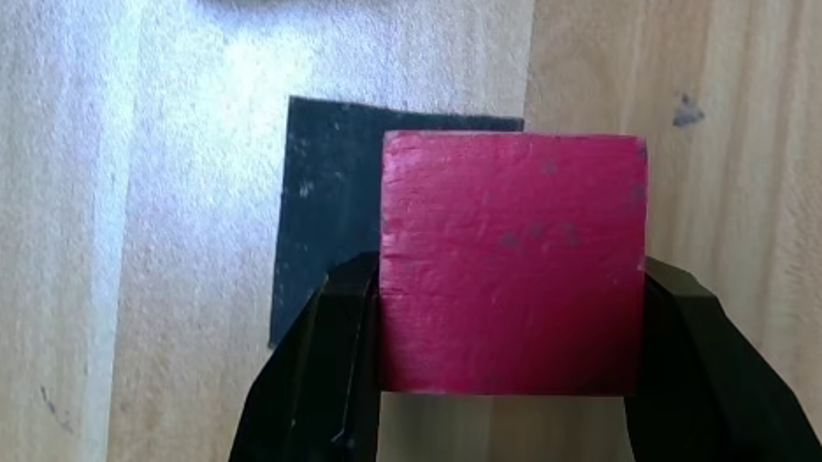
How wide does the hand have to open to take the red block? A rough figure will do.
4 centimetres.
Depth of the red block from the viewer? A rough figure will do.
10 centimetres.
